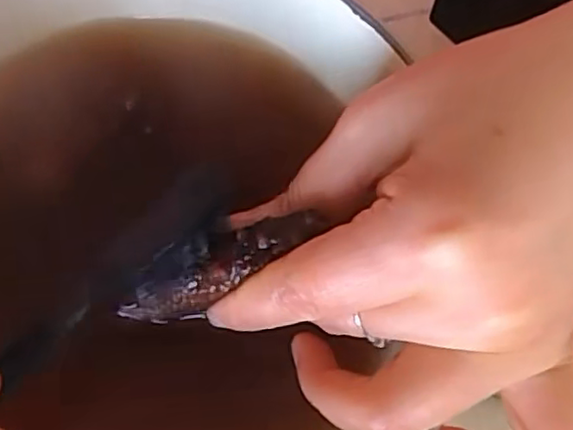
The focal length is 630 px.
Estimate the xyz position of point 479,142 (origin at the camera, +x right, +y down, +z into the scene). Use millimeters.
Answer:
(43, -16, 151)

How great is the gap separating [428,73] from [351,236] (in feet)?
0.164

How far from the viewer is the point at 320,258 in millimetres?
160

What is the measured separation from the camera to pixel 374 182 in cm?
17.8

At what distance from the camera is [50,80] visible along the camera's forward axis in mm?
227

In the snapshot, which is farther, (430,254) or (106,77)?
(106,77)

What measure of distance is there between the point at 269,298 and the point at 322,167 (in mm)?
41

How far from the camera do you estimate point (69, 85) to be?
0.229 metres

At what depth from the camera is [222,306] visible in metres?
0.190

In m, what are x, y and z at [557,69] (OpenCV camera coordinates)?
(0.064, -0.035, 0.162)

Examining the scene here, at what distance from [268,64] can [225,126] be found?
28 mm

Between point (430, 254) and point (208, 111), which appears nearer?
point (430, 254)

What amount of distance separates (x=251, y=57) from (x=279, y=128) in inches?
1.13

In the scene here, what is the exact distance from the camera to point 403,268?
0.147 metres

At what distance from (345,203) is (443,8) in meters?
0.103

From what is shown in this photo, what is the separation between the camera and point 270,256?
0.587ft

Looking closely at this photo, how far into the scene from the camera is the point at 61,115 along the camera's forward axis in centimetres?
22.9

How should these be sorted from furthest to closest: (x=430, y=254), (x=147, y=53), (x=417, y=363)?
(x=147, y=53) → (x=417, y=363) → (x=430, y=254)

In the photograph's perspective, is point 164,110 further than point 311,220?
Yes

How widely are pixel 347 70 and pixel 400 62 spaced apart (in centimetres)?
2.1

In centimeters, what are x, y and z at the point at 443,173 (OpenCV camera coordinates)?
(3.5, -0.9, 15.0)

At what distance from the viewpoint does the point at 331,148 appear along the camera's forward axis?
0.183 m

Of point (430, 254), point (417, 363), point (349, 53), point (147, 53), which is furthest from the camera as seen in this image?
point (147, 53)
